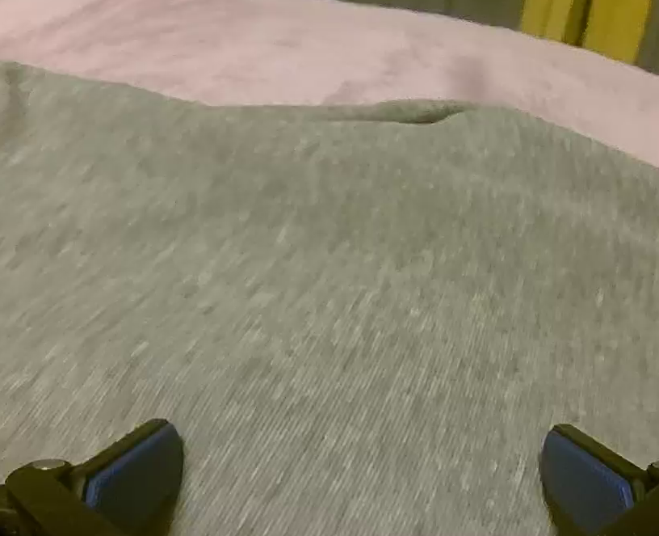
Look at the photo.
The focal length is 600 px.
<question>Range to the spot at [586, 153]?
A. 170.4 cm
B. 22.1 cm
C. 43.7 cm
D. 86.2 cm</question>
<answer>B</answer>
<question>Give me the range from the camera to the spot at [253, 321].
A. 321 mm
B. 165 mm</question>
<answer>B</answer>
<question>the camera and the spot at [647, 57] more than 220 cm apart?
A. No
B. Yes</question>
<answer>A</answer>
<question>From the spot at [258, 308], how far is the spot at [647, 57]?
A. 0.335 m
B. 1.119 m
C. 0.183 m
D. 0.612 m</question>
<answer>B</answer>
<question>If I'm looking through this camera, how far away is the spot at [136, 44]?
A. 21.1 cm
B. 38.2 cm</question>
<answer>B</answer>
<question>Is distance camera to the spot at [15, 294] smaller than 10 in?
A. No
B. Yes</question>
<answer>B</answer>
